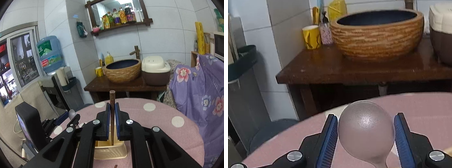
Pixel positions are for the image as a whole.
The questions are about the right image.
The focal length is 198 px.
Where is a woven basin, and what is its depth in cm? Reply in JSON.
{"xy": [378, 33], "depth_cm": 62.7}
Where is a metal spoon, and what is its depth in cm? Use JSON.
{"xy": [366, 134], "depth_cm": 11.2}
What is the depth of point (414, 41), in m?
0.694
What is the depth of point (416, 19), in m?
0.667
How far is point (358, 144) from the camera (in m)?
0.111
